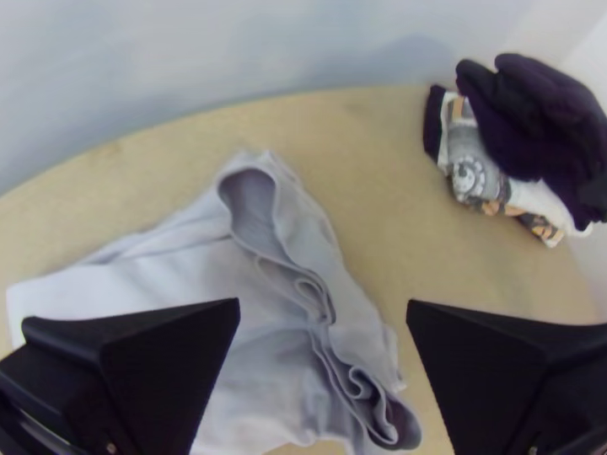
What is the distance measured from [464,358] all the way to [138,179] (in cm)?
28.5

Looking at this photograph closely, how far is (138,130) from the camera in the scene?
11.80 inches

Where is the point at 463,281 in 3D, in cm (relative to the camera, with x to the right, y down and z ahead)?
(17.4, 5.9, 28.0)

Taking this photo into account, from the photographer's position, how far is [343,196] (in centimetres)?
29.1

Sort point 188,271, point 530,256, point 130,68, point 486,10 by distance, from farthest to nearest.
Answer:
point 486,10 → point 530,256 → point 130,68 → point 188,271

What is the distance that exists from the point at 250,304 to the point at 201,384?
122 mm

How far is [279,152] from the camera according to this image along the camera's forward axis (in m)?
0.297

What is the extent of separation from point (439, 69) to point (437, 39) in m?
0.101

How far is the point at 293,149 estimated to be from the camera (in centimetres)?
30.4

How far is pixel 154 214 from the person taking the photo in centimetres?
23.7

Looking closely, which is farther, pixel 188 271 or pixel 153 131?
pixel 153 131

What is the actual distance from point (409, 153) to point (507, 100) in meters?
0.146

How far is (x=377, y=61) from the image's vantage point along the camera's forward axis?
1.385 feet

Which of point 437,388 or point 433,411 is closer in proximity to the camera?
point 437,388

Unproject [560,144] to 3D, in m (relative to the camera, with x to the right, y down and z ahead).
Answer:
(0.311, -0.105, 0.241)

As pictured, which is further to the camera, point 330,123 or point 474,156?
point 330,123

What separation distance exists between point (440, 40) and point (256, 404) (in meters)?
0.632

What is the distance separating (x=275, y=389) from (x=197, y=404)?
0.115 m

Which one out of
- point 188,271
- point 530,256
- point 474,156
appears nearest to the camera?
point 188,271

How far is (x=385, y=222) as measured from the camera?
0.290 meters

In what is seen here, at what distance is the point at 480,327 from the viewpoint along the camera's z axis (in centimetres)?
6.1

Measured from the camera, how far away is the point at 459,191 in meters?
0.298

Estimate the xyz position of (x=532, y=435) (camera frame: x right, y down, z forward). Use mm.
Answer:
(47, 44, 34)
